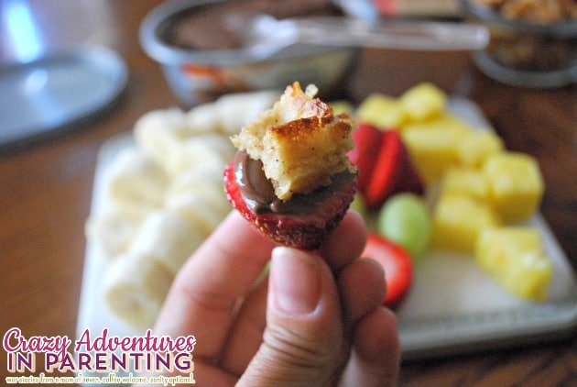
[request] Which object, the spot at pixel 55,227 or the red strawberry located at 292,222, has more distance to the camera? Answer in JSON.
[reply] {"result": "spot at pixel 55,227"}
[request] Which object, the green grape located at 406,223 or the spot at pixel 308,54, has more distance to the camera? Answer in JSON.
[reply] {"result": "spot at pixel 308,54"}
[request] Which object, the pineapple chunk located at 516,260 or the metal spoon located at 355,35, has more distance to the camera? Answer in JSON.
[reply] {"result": "metal spoon"}
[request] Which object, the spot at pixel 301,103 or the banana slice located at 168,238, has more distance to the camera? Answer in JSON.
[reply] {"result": "banana slice located at 168,238"}
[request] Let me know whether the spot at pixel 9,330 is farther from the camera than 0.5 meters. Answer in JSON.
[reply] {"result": false}
